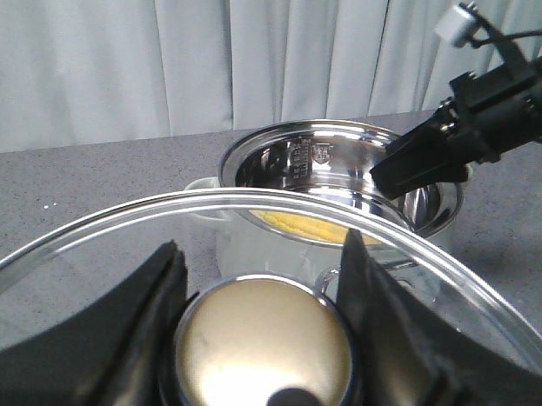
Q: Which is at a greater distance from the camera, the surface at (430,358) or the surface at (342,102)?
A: surface at (342,102)
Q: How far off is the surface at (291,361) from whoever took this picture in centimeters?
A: 9.1
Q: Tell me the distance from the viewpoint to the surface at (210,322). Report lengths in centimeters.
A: 9.8
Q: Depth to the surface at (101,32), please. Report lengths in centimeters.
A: 64.5
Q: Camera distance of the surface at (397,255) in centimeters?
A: 19.3
